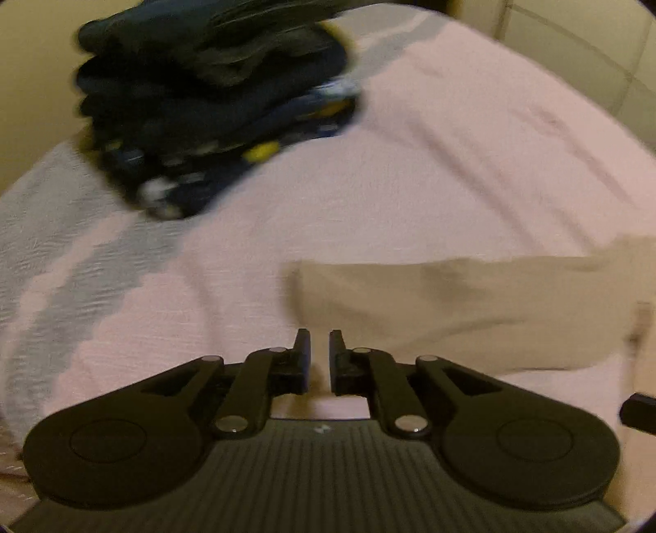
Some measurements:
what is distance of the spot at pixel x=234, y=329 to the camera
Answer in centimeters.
19.4 centimeters.
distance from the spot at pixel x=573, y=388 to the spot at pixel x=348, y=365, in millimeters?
237 millimeters.
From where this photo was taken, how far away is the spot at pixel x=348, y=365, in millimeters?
104 millimeters.
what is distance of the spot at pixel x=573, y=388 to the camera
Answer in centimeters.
18.9 centimeters.
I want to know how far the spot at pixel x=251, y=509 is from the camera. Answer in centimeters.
3.9 centimeters.
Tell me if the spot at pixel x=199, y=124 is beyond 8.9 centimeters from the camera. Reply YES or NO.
YES.
